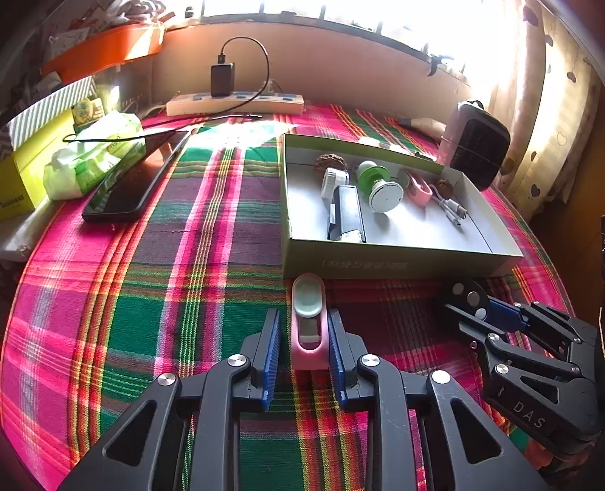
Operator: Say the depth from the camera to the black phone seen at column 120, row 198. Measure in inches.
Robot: 6.5 inches
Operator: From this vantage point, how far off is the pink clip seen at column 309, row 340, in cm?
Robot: 10.4 centimetres
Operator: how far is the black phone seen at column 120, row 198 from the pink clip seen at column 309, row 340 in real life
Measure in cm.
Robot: 20.6 centimetres
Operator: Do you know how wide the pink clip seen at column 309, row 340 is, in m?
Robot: 0.017 metres
